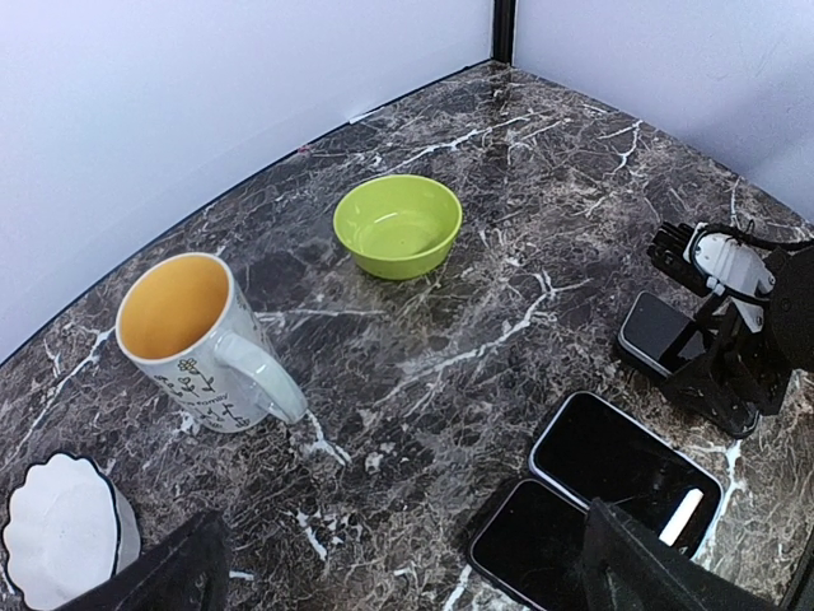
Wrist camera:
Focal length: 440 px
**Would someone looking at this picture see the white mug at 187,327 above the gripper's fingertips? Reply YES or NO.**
YES

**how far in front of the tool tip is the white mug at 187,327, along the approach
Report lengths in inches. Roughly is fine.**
8 inches

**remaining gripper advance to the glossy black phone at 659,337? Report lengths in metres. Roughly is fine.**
0.23 metres

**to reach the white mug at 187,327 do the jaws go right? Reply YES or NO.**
NO

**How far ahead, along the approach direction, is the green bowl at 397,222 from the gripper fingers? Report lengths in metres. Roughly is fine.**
0.36 metres

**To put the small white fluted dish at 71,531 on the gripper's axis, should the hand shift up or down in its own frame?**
Down

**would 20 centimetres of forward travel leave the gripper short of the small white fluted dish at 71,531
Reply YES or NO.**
NO

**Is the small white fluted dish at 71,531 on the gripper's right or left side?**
Left

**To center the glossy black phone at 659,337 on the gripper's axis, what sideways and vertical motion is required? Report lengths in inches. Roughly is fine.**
9 inches to the right and 3 inches down

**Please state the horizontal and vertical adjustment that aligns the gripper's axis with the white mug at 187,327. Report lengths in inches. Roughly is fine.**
6 inches to the left and 2 inches down

